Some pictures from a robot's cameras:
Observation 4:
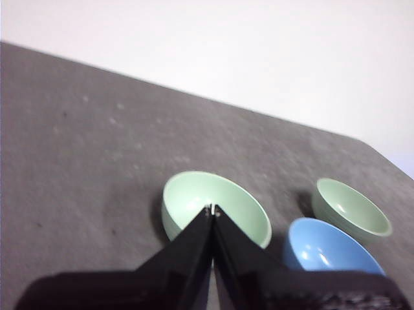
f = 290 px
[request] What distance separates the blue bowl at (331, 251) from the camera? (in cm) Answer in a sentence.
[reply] Seen from the camera, the blue bowl at (331, 251) lies at a depth of 41.5 centimeters.
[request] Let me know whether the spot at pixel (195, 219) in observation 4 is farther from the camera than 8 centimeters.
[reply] yep
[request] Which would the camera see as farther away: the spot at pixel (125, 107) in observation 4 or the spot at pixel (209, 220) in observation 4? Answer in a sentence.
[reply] Comparing the spot at pixel (209, 220) in observation 4 and the spot at pixel (125, 107) in observation 4, the more distant object is the spot at pixel (125, 107) in observation 4.
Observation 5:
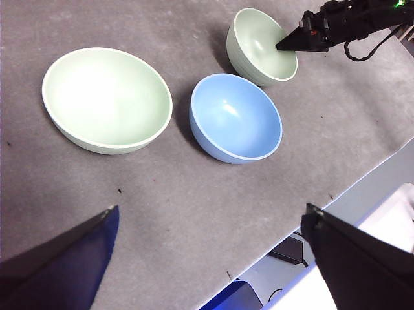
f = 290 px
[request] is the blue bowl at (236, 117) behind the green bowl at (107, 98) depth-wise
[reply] yep
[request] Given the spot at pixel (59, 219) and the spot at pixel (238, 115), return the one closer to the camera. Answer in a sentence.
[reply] The nearer to the camera, of the spot at pixel (59, 219) and the spot at pixel (238, 115), is the spot at pixel (59, 219).
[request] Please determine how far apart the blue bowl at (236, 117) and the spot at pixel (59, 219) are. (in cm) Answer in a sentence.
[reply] distance from the blue bowl at (236, 117) to the spot at pixel (59, 219) is roughly 27.3 centimeters
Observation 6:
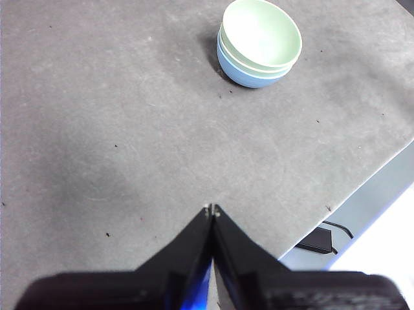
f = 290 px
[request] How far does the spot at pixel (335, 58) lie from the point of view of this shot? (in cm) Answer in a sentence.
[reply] The distance between the camera and the spot at pixel (335, 58) comes out to 63.3 centimeters.
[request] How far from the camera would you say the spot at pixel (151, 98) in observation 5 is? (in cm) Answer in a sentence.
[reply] Seen from the camera, the spot at pixel (151, 98) in observation 5 lies at a depth of 37.7 centimeters.
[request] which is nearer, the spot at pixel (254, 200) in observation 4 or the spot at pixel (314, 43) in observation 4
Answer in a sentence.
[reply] Of the spot at pixel (254, 200) in observation 4 and the spot at pixel (314, 43) in observation 4, the lower depth value goes to the spot at pixel (254, 200) in observation 4.
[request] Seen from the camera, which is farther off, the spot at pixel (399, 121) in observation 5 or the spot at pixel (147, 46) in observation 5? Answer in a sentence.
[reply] Between the spot at pixel (399, 121) in observation 5 and the spot at pixel (147, 46) in observation 5, the object deeper in the scene is the spot at pixel (399, 121) in observation 5.
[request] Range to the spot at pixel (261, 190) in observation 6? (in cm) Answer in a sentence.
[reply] The depth of the spot at pixel (261, 190) in observation 6 is 44.1 centimeters.
